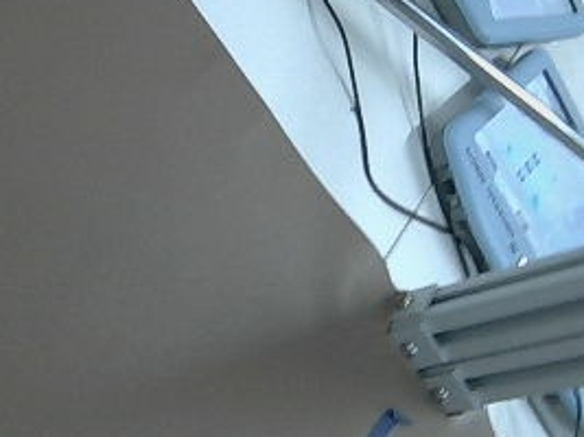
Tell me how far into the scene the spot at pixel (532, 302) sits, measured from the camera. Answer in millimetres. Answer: Roughly 490 mm
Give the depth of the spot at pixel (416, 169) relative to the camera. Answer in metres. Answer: Roughly 0.802 m
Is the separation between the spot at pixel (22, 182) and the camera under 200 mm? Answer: No
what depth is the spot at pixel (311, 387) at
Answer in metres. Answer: Roughly 0.501 m
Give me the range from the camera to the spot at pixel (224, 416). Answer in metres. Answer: Roughly 0.456 m
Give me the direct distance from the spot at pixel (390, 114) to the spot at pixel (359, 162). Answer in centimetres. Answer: Roughly 6.5 cm
